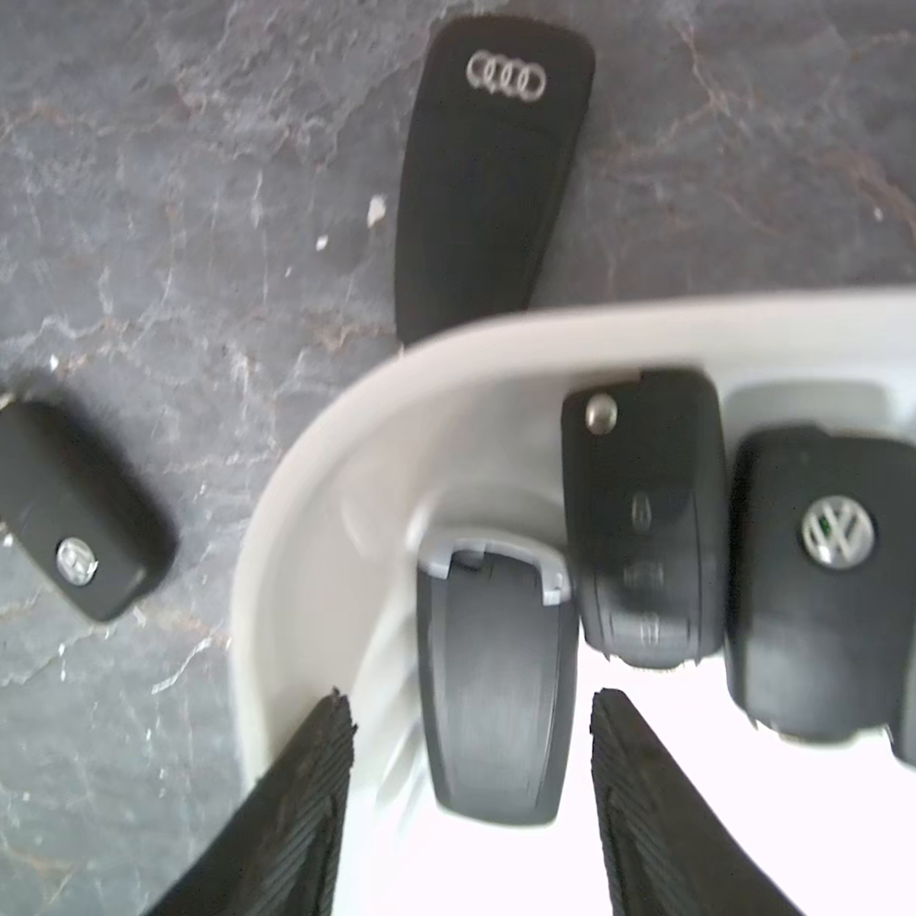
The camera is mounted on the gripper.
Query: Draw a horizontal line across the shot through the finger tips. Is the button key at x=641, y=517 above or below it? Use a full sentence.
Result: In the shot, the button key at x=641, y=517 is above the finger tips.
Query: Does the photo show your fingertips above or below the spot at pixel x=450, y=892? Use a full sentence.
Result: The fingertips appear above the spot at pixel x=450, y=892 in the photo.
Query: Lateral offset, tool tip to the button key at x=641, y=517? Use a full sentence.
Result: The lateral move that lines the hand up with the button key at x=641, y=517 is 3.6 centimeters right.
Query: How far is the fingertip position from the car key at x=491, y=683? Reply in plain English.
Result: Distance from the fingertips to the car key at x=491, y=683: 2.8 centimeters.
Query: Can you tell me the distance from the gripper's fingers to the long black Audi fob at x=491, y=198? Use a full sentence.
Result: The long black Audi fob at x=491, y=198 sits 9.7 centimeters from the gripper's fingertips.
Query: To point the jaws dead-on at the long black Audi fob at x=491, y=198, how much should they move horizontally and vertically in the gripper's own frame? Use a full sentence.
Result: The in-plane displacement from the gripper axis to the long black Audi fob at x=491, y=198 amounts to 0.5 centimeters right and 8.2 centimeters up.
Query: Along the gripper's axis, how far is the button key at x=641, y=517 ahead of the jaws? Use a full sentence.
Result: Measured along the approach axis, the fingertips are short of the button key at x=641, y=517 by 2.7 centimeters.
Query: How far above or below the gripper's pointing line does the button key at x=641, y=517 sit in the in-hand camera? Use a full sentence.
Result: Aligning the fingers with the button key at x=641, y=517, as seen in the wrist camera, takes a vertical move of 2.6 centimeters up.
